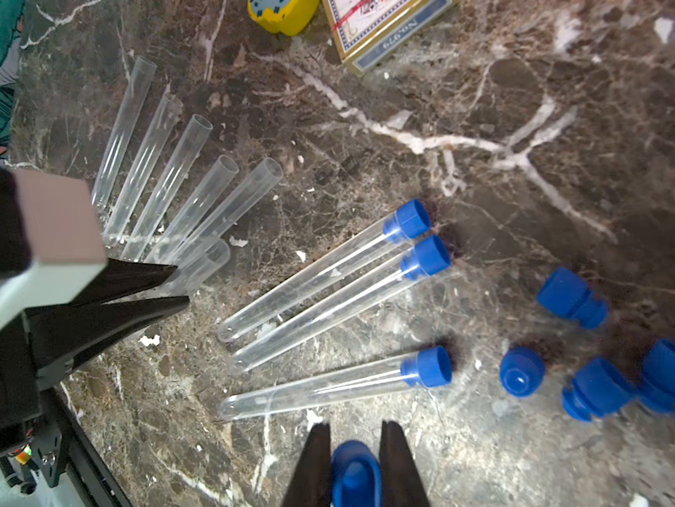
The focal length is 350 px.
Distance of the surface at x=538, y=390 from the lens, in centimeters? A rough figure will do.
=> 14
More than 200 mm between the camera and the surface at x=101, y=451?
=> Yes.
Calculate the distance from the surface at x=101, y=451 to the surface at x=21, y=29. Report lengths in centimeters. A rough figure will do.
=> 56
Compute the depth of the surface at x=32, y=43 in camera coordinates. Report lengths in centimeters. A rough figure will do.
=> 49
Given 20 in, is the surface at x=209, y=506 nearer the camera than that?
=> Yes.
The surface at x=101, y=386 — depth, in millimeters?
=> 358
